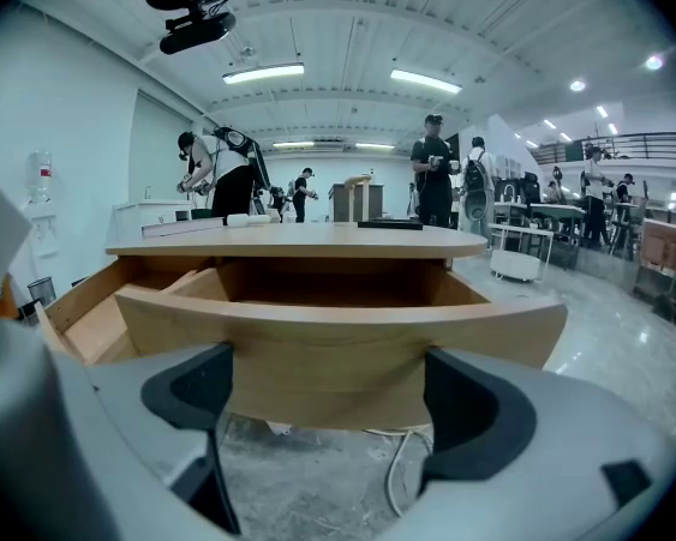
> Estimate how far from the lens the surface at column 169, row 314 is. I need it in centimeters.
8.1 cm
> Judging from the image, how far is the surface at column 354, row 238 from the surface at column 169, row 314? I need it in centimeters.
22.6 cm
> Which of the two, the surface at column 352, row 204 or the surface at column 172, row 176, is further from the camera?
the surface at column 172, row 176
